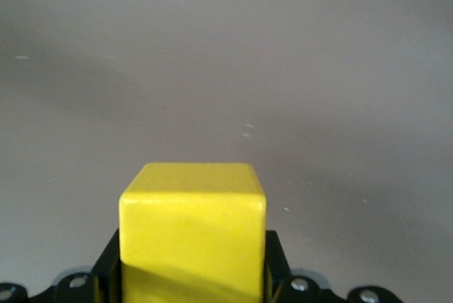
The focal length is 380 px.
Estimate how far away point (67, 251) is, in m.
0.467
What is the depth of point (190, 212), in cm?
13.0
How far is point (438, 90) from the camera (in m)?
0.370
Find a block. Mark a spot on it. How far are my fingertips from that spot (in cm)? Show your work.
Where the fingertips would meet: pixel (199, 250), depth ≈ 16.4 cm
Block: pixel (193, 218), depth ≈ 13.1 cm
Ahead = object depth - fingertip depth = 13.1 - 16.4 = -3.3 cm
Right of the fingertips ≈ 0.0 cm
Down from the fingertips ≈ -2.3 cm
Straight-line distance = √(ahead² + right² + down²) = √((-3.3)² + 0.0² + (-2.3)²) = 4.0 cm
